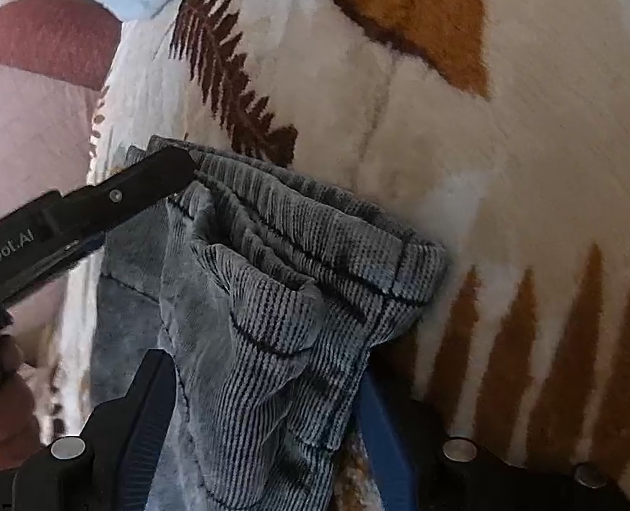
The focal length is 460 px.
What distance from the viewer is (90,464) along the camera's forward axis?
0.070 metres

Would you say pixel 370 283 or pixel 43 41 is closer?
pixel 370 283

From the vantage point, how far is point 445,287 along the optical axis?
0.109m

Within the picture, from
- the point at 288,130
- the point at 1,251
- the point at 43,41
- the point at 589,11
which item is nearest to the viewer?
the point at 589,11

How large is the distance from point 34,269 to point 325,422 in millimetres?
92

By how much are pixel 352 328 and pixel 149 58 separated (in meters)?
0.308

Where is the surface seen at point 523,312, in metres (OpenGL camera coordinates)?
(0.045, -0.012, -0.092)

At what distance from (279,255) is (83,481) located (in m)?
0.084

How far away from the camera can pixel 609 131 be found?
3.11 inches

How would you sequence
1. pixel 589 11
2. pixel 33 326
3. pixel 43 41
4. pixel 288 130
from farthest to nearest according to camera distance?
1. pixel 33 326
2. pixel 43 41
3. pixel 288 130
4. pixel 589 11

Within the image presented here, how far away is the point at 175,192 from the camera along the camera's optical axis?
0.171 meters

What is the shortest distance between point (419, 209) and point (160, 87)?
240 millimetres

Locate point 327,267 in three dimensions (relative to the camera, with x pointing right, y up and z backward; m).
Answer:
(0.003, -0.003, -0.120)

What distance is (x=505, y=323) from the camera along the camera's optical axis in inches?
3.72

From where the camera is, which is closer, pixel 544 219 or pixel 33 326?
pixel 544 219

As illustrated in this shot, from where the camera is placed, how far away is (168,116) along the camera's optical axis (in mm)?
267

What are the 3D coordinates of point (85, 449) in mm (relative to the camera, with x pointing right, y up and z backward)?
(-41, -37, -72)

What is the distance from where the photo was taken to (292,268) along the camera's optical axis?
0.129 m

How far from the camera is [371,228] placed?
11.3 centimetres

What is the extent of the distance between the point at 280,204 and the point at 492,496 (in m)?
0.100

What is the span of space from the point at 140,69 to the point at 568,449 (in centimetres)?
38.3

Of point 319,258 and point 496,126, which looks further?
point 319,258

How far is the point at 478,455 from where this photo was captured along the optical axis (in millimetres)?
78
